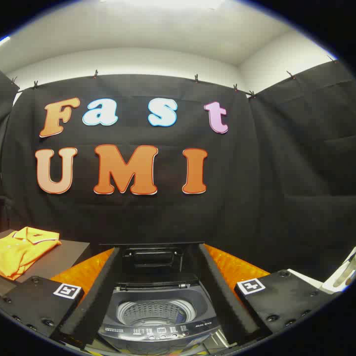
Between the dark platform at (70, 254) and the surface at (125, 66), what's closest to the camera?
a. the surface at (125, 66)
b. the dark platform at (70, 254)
b
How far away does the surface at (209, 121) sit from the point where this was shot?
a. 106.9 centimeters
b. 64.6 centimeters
a
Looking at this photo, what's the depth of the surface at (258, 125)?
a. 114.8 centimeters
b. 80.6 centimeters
a
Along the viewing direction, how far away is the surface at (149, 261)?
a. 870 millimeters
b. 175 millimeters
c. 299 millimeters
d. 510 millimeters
d
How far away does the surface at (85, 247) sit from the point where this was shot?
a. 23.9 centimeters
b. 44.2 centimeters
b
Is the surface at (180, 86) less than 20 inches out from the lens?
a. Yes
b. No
b
